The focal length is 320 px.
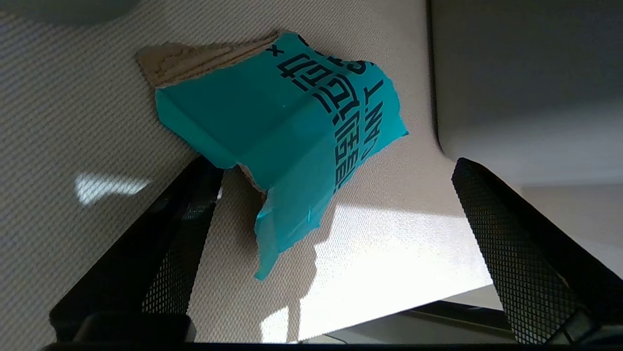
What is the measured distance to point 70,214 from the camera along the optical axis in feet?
0.326

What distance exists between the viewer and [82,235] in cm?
10.1

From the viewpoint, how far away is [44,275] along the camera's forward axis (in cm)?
9.4

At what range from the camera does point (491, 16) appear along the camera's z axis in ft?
0.602

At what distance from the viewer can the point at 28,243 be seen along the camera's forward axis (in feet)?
0.303

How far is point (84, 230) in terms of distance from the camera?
0.101 m
